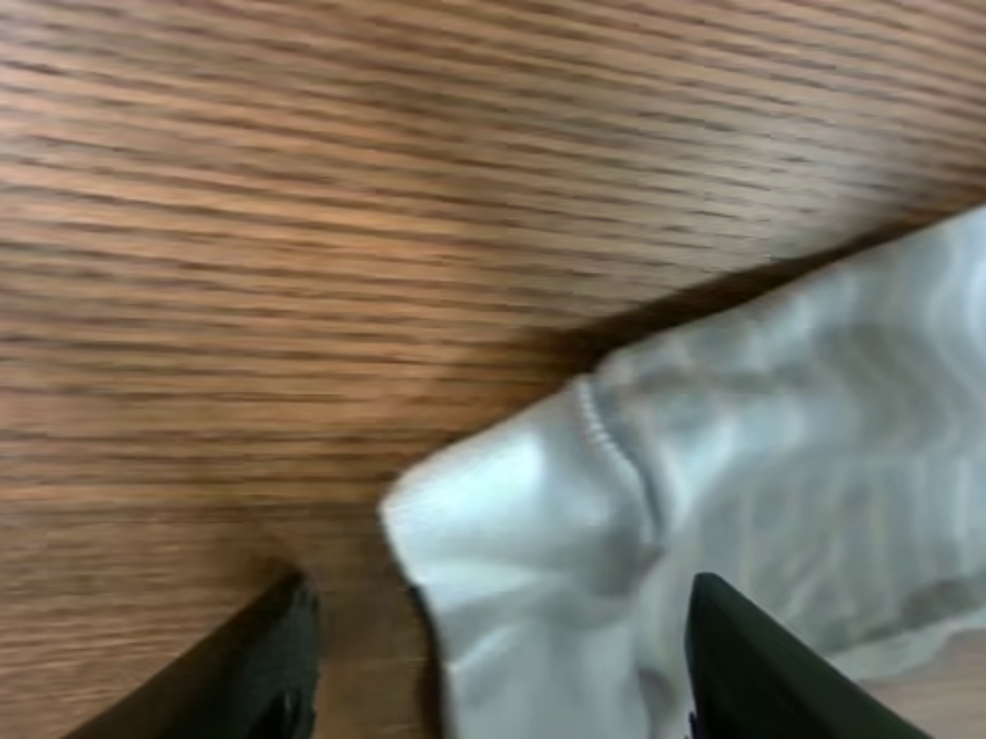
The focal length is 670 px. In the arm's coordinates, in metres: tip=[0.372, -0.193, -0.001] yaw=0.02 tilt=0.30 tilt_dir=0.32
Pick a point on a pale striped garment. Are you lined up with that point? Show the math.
Pale striped garment: at (874, 444)
Going straight down, the gripper lands at: (490, 578)
Offset right in the image ≈ 0.069 m
Offset up in the image ≈ 0.013 m
Image right, in the arm's axes = (cos(yaw), sin(yaw)) = (cos(0.02), sin(0.02)) = (1.000, 0.020)
Image up, in the arm's axes = (-sin(yaw), cos(yaw)) = (-0.020, 1.000)
Move = offset right × image right + offset up × image up = 0.069 × (1.000, 0.020) + 0.013 × (-0.020, 1.000) = (0.069, 0.014) m
Goal = tip + move = (0.372, -0.193) + (0.069, 0.014) = (0.441, -0.179) m
Length of the move = √(0.069² + 0.014²) = 0.070 m
Lined up (within 0.02 m)? 0.070 ≥ 0.02, so no
